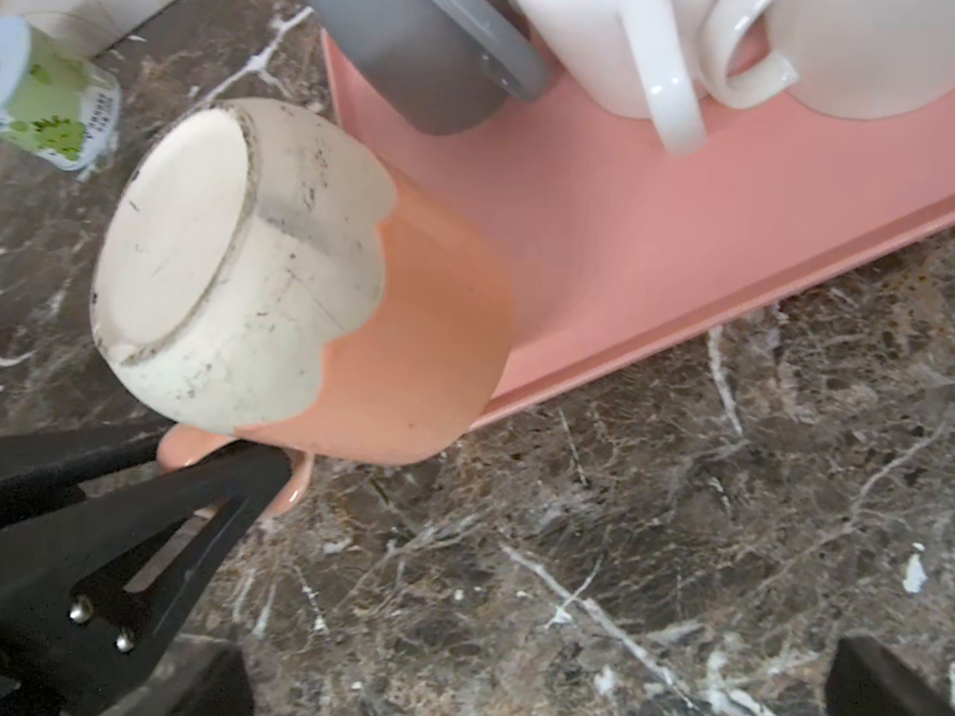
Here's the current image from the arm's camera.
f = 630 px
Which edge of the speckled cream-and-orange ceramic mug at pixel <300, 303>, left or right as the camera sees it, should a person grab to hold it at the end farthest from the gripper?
Left.

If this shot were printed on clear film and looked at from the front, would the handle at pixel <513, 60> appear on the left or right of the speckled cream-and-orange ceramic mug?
Right.

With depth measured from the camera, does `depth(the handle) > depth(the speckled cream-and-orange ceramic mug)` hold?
Yes.

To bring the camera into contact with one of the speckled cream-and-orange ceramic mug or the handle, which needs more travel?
The handle.

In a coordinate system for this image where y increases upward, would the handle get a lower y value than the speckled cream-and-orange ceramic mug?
No.

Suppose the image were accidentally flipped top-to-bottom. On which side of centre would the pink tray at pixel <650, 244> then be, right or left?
Right.

